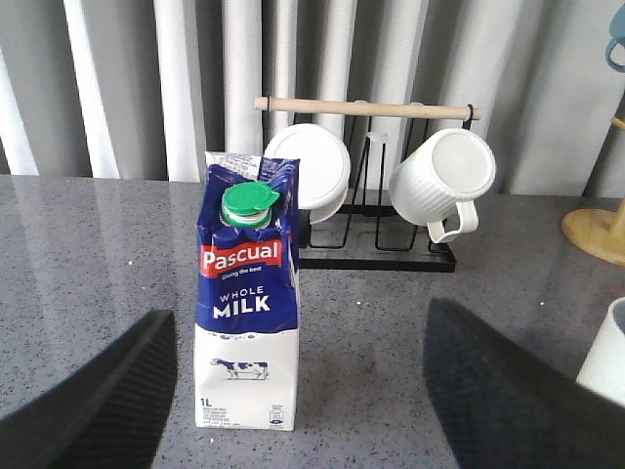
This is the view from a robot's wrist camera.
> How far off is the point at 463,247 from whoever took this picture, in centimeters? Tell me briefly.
The depth of the point at 463,247 is 60.3 cm.
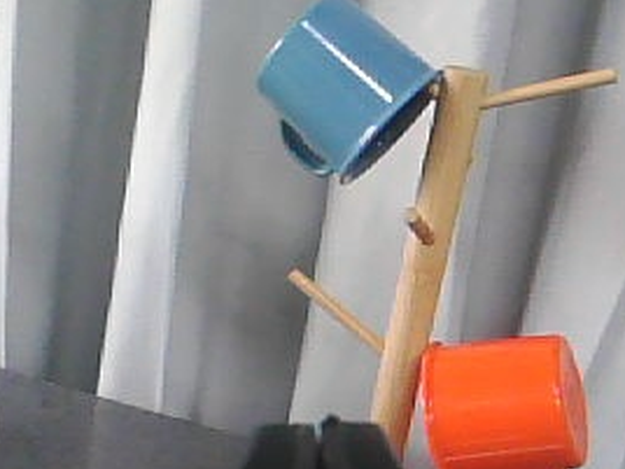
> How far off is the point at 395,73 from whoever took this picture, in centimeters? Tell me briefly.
The depth of the point at 395,73 is 53.2 cm.
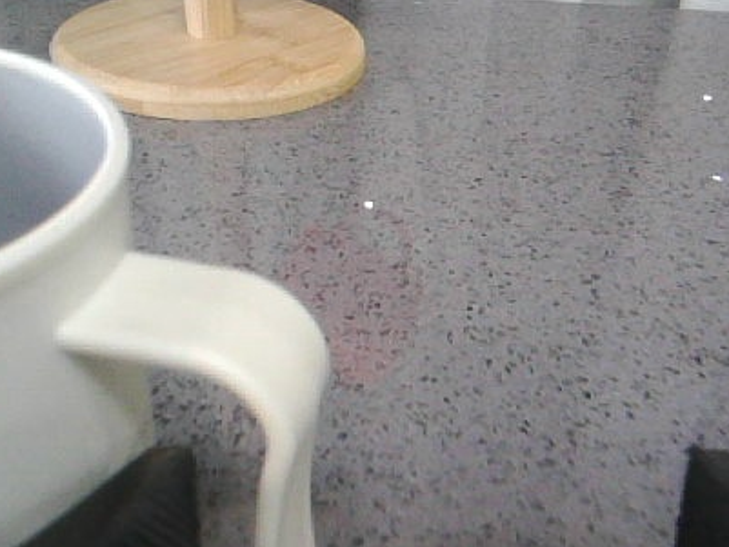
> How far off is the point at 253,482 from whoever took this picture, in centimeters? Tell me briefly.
The depth of the point at 253,482 is 19.8 cm.
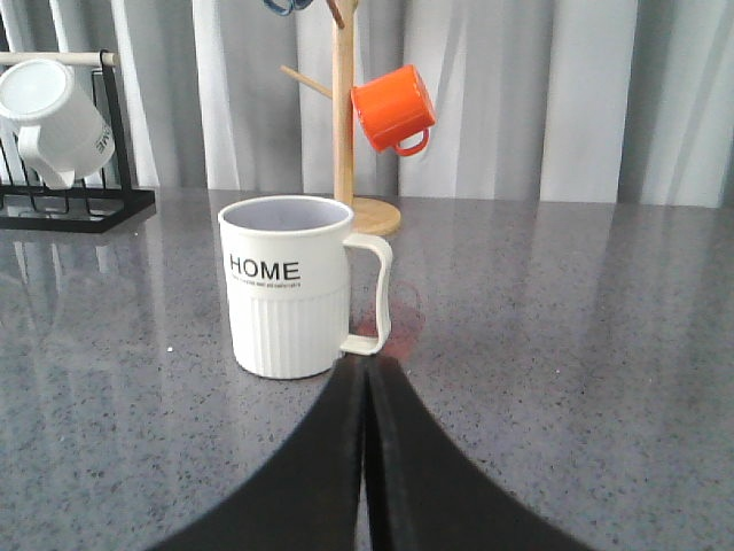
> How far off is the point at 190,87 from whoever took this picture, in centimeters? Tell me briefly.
The depth of the point at 190,87 is 77.7 cm.
